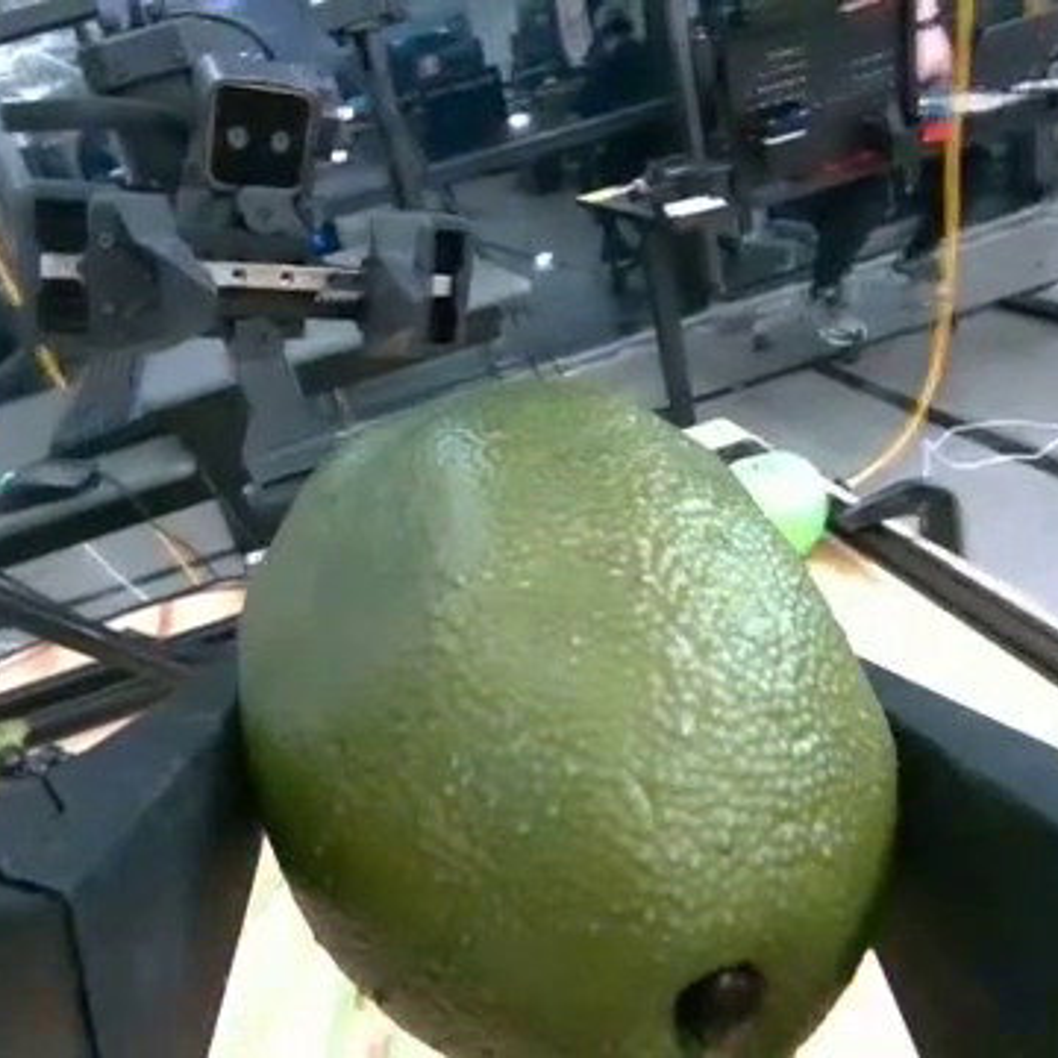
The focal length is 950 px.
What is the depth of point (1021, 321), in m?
3.273
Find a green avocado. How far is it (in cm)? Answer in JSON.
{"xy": [568, 706], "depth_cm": 7.3}
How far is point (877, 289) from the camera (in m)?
3.515
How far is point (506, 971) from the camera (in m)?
0.072
